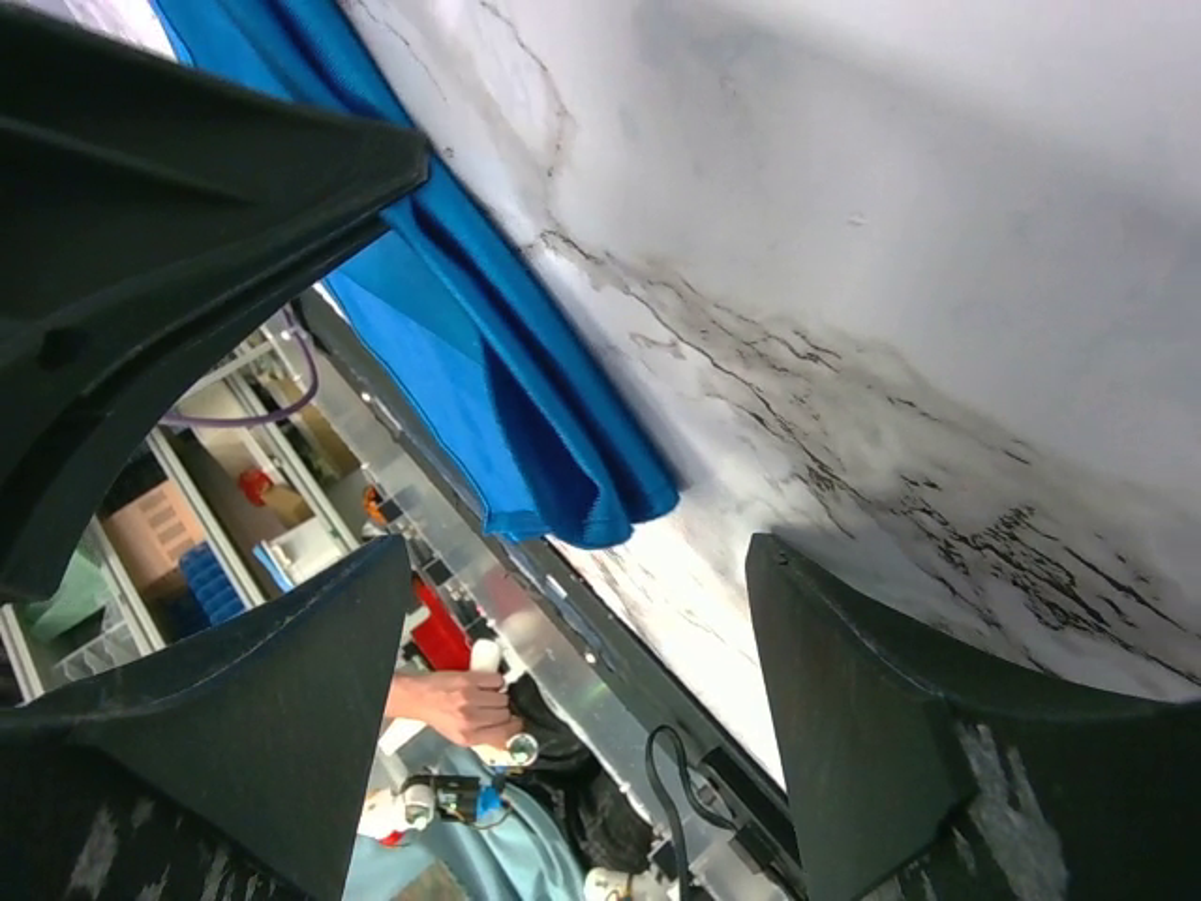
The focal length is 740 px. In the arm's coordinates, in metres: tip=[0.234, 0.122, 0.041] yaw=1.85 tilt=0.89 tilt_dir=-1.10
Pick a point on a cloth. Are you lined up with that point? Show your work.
Cloth: at (545, 477)
Where the gripper would land if it went straight down: (686, 467)
Offset right in the image ≈ -0.023 m
Offset up in the image ≈ -0.012 m
Image right, in the arm's axes = (cos(yaw), sin(yaw)) = (cos(1.85), sin(1.85)) = (-0.276, 0.961)
Image up, in the arm's axes = (-sin(yaw), cos(yaw)) = (-0.961, -0.276)
Move = offset right × image right + offset up × image up = -0.023 × (-0.276, 0.961) + (-0.012) × (-0.961, -0.276) = (0.018, -0.019) m
Goal = tip + move = (0.234, 0.122) + (0.018, -0.019) = (0.252, 0.103) m
Distance to move = √(0.018² + (-0.019)²) = 0.026 m
Lined up (within 0.02 m)? 0.026 ≥ 0.02, so no
